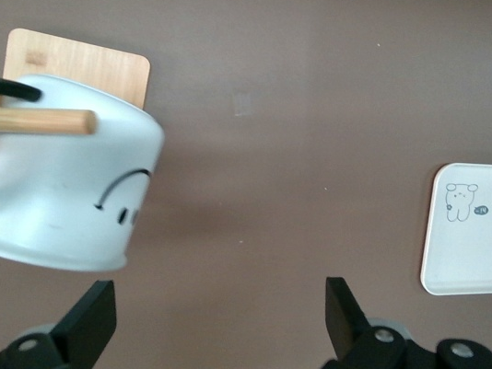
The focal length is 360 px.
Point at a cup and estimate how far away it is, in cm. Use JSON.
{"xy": [52, 201], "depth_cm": 21.9}
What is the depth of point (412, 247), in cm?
56.6
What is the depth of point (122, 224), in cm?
25.5
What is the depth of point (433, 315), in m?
0.592
